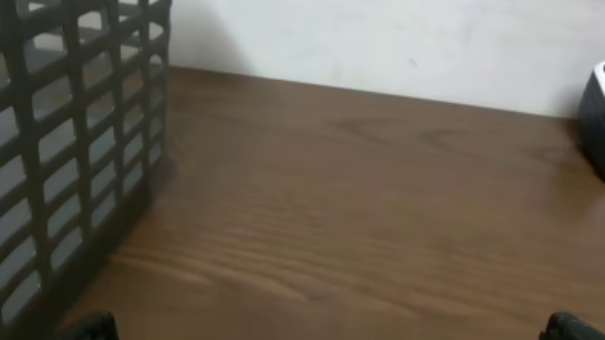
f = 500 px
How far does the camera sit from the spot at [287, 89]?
about 60.5 cm
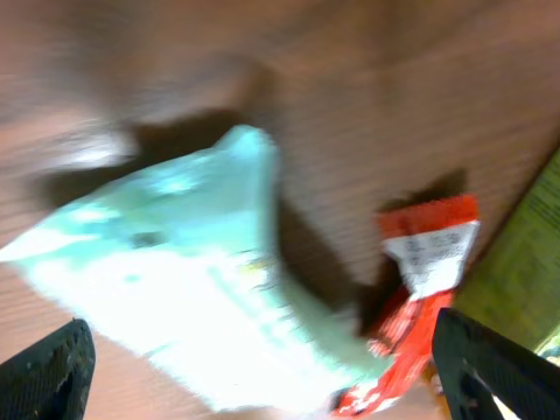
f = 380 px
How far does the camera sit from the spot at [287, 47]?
about 10.3 cm
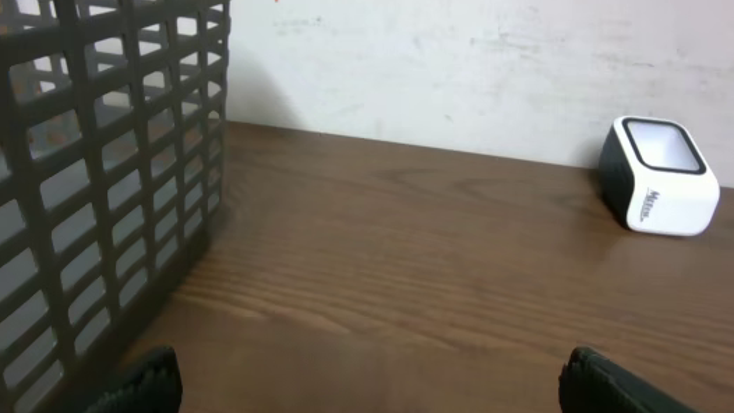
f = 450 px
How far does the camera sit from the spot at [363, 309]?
about 34.5 cm
